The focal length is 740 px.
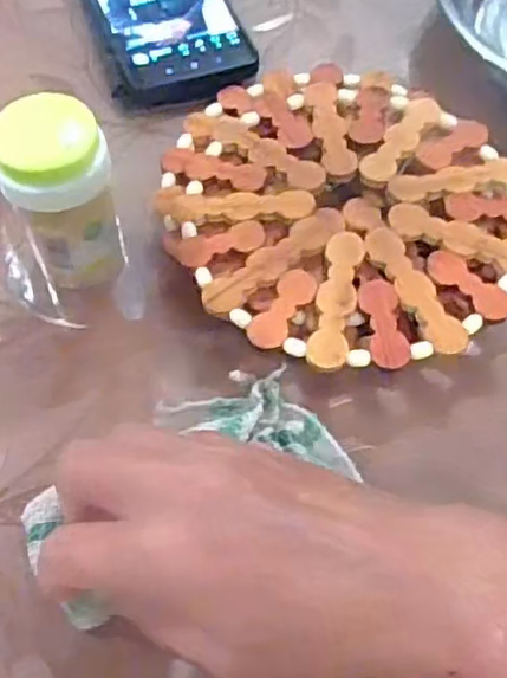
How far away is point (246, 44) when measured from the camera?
1.437 ft

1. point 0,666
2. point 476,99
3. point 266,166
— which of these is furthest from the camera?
point 476,99

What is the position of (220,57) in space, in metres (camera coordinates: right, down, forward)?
(-0.019, -0.159, 0.430)

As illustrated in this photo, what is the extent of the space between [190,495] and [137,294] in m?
0.159

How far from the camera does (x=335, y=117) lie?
1.237ft

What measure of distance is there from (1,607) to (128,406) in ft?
0.323

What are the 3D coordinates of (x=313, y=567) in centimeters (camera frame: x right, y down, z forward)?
(1.8, 6.7, 21.3)

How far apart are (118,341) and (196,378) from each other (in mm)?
42

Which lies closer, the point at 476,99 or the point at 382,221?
the point at 382,221

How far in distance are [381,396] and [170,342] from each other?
0.100m

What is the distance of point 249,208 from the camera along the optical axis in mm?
347

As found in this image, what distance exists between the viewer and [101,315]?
0.353 metres

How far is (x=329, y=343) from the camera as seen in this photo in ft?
1.023

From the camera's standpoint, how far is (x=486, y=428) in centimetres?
32.5

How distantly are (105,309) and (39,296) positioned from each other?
0.033m

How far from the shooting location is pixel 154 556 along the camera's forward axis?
0.217 meters

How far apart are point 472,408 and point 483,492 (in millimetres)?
39

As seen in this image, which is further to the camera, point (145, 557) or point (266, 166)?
point (266, 166)

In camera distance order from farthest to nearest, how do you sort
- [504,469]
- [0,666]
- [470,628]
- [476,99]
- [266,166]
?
[476,99]
[266,166]
[504,469]
[0,666]
[470,628]

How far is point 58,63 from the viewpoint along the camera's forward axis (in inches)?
17.61

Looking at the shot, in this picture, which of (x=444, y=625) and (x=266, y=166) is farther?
(x=266, y=166)

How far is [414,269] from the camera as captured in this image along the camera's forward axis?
1.087 ft

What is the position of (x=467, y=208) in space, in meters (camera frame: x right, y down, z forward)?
(0.098, -0.059, 0.346)
